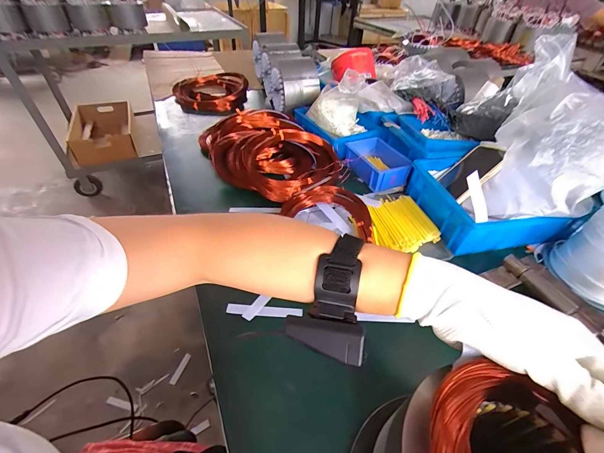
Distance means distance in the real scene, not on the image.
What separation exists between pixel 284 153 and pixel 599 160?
22.37 inches

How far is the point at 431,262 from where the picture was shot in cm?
23.5

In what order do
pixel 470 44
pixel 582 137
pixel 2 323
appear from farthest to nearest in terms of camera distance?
pixel 470 44 > pixel 582 137 > pixel 2 323

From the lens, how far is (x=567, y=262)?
19.57 inches

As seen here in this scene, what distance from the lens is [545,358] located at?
0.186 m

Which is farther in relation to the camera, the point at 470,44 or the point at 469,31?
the point at 469,31

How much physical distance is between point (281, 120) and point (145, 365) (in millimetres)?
1045

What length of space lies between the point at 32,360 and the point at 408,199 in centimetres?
146.5

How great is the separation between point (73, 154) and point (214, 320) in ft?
6.107

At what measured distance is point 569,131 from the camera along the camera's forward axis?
43.6cm

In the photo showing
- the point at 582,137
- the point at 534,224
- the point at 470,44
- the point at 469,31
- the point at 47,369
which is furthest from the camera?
the point at 469,31

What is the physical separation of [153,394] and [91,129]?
5.897ft

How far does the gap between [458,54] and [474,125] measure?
566 mm

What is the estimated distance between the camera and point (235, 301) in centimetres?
43.3

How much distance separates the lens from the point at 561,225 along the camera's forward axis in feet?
1.695

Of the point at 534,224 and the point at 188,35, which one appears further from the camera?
the point at 188,35

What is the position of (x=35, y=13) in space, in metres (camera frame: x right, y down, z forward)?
(-1.109, -0.883, 1.218)

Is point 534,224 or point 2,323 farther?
point 534,224

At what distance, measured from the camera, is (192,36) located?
1.545 m

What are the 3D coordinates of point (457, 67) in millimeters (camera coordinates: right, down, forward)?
(514, -524, 968)

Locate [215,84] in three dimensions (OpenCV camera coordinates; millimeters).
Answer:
(-302, -495, 1022)

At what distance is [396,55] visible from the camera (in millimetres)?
1028

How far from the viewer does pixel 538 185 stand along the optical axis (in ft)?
1.509
